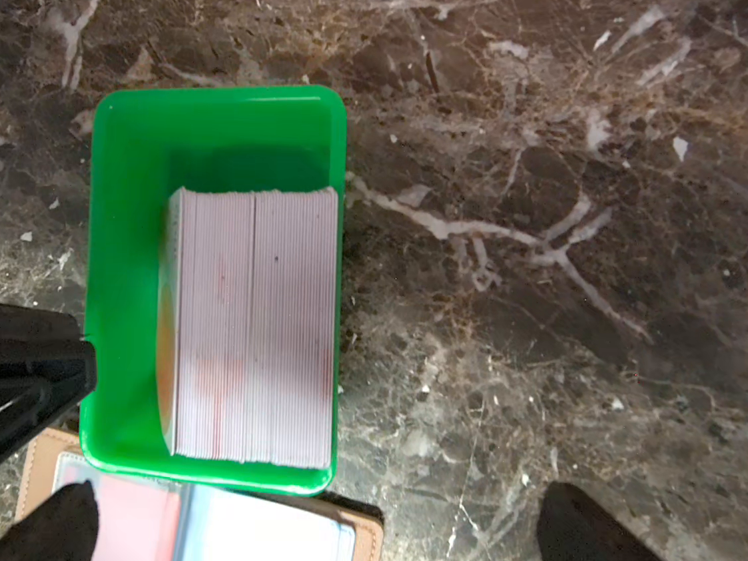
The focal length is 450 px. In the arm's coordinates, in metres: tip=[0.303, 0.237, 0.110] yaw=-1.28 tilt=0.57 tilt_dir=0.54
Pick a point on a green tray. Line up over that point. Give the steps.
Green tray: at (250, 138)
Where the gripper would land: (341, 428)
Error right in the image ≈ -0.041 m
Error up in the image ≈ 0.101 m
Image right, in the arm's axes = (cos(yaw), sin(yaw)) = (cos(-1.28), sin(-1.28)) = (0.287, -0.958)
Image up, in the arm's axes = (-sin(yaw), cos(yaw)) = (0.958, 0.287)
Move = error right × image right + error up × image up = -0.041 × (0.287, -0.958) + 0.101 × (0.958, 0.287) = (0.085, 0.068) m
New position = tip + move = (0.303, 0.237) + (0.085, 0.068) = (0.388, 0.305) m
Length of the move = √(0.085² + 0.068²) = 0.109 m
Lined up before the move (within 0.02 m)? 0.109 ≥ 0.02, so no
